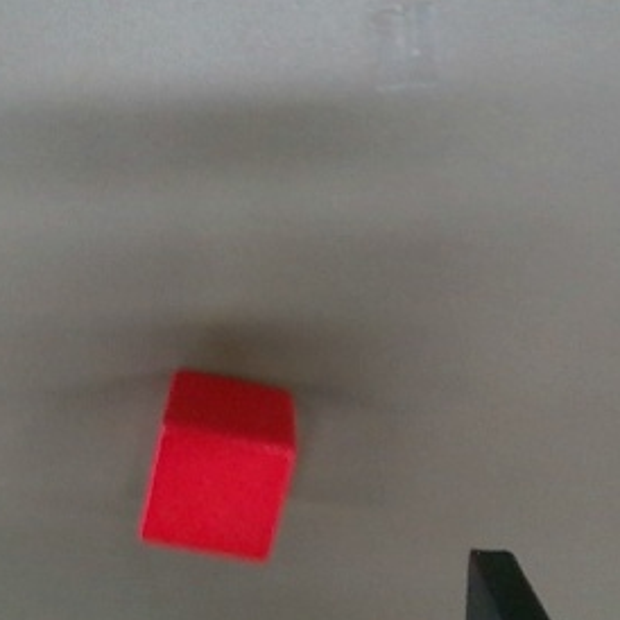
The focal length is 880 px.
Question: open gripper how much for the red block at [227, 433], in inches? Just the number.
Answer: 1.9

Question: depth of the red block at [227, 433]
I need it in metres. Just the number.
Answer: 0.312

